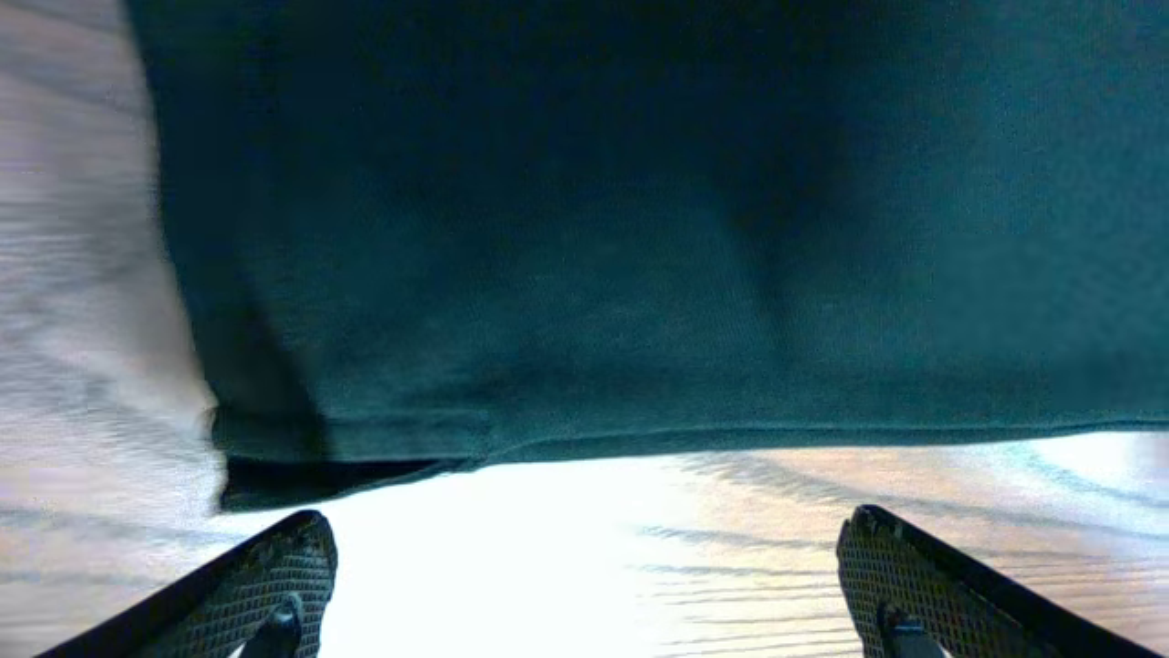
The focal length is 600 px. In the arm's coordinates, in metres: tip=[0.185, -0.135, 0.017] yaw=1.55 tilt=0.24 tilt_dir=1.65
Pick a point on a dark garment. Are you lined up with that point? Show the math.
Dark garment: at (574, 229)
Where the gripper would land: (554, 445)
Error right in the image: about 0.004 m
Error up in the image: about 0.043 m
Image right, in the arm's axes = (cos(yaw), sin(yaw)) = (cos(1.55), sin(1.55)) = (0.021, 1.000)
Image up, in the arm's axes = (-sin(yaw), cos(yaw)) = (-1.000, 0.021)
Move = error right * image right + error up * image up = 0.004 * (0.021, 1.000) + 0.043 * (-1.000, 0.021) = (-0.043, 0.005) m
Target = tip + move = (0.185, -0.135) + (-0.043, 0.005) = (0.142, -0.130) m
Distance to move = sqrt((-0.043)^2 + 0.005^2) = 0.043 m
Lined up (within 0.02 m)? 0.043 >= 0.02, so no
